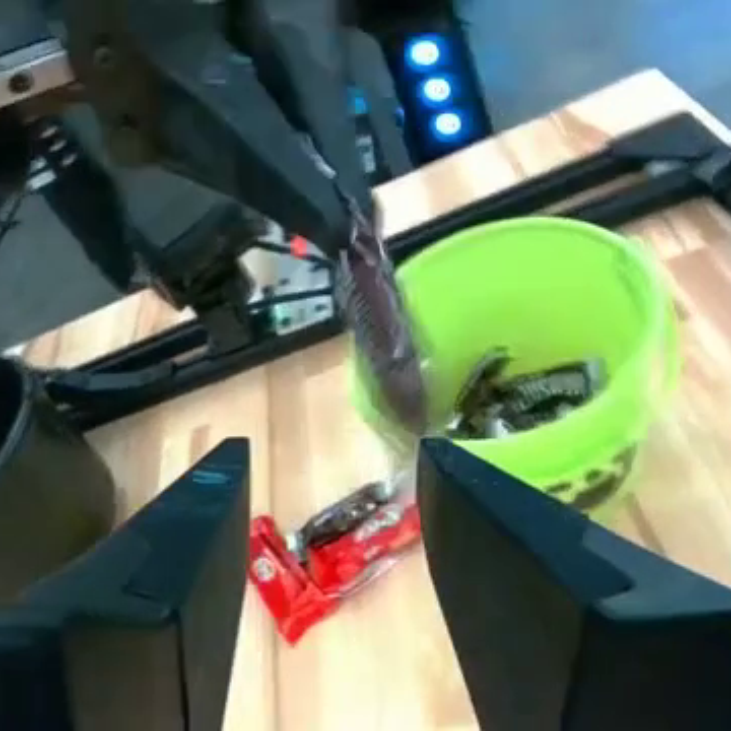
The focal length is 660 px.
Q1. How far is the red candy at x=331, y=547 from the end of the gripper fingers? I need it in cm. Roughly is fine. Digits only.
A1. 30

